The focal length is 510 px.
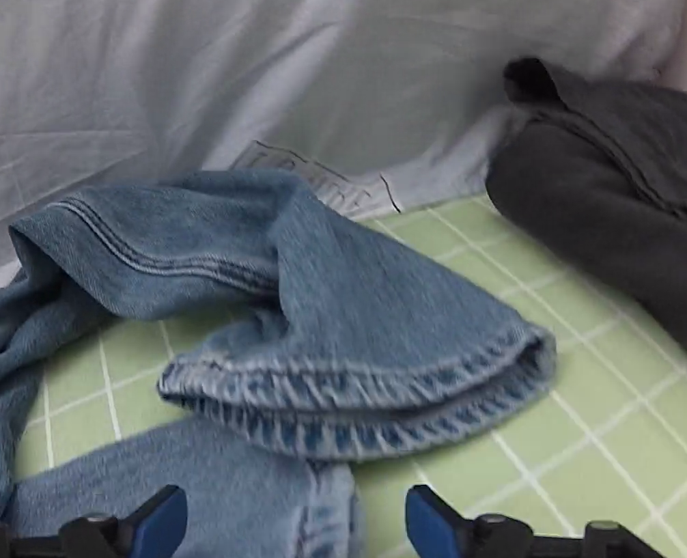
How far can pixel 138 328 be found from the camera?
283 mm

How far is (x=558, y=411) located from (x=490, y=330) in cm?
5.1

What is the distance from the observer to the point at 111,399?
0.24 m

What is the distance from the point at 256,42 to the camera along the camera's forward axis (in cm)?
27.3

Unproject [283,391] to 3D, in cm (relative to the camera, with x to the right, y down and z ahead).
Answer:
(-2.3, 4.4, 19.5)

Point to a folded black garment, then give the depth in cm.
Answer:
(685, 235), 22.3 cm

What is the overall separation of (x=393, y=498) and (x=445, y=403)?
0.05 meters

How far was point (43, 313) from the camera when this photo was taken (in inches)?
10.11

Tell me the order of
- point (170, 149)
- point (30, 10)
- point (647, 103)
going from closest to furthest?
1. point (30, 10)
2. point (170, 149)
3. point (647, 103)

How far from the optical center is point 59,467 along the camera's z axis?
199 millimetres

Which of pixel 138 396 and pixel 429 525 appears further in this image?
pixel 138 396

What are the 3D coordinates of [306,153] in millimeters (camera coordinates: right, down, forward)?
(-24, -84, 331)

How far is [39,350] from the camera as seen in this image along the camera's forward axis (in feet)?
0.82

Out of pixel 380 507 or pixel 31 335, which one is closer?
pixel 380 507

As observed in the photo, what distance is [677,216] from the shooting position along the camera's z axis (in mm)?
235

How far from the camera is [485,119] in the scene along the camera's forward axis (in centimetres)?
36.8

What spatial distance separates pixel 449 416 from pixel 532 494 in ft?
0.16

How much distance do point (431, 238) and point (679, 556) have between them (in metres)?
0.24
